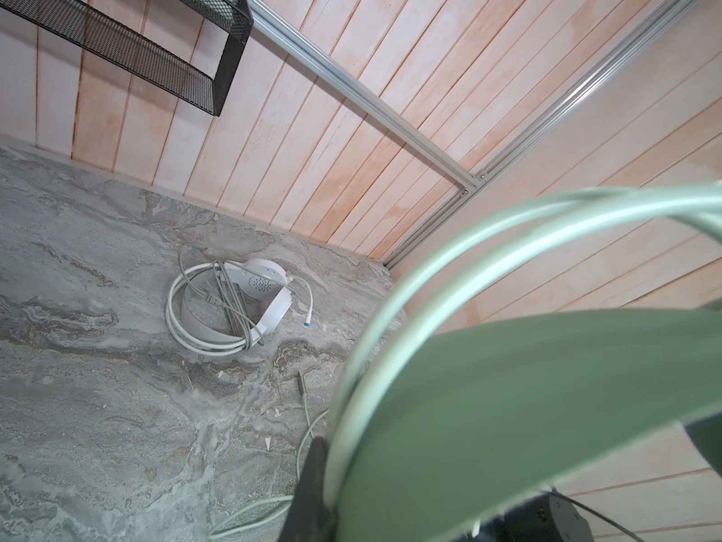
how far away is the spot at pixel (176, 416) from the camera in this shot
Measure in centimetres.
Around 41.4 cm.

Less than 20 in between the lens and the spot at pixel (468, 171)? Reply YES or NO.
NO

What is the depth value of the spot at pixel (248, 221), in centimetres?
76.6 cm.

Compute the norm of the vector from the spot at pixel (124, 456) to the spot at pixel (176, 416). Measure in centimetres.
They're about 7.2 cm apart.

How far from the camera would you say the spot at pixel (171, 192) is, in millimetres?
654 mm or so.

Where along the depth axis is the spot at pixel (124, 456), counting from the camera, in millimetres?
Its depth is about 352 mm.

